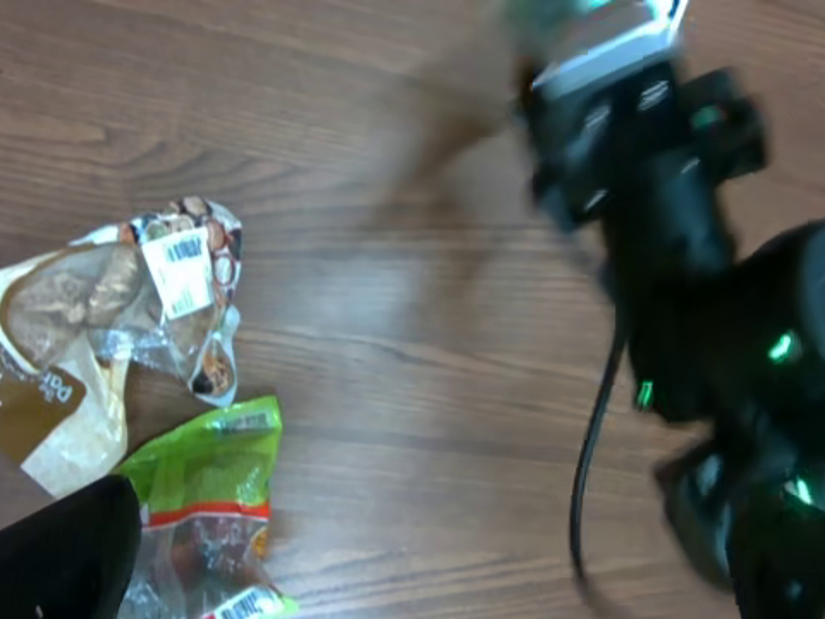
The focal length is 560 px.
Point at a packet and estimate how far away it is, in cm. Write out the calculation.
Position in the image: (12, 344)
Opposite edges: (43, 255), (118, 460)
Size in pixels = √((118 - 43)² + (460 - 255)²) = 218 px
True size ≈ 13.6 cm
Depth = focal length × true size / size in pixels = 560 × 13.6 / 218 = 34.9 cm
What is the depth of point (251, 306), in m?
0.411
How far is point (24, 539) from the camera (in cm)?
7.0
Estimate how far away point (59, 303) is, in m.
0.335
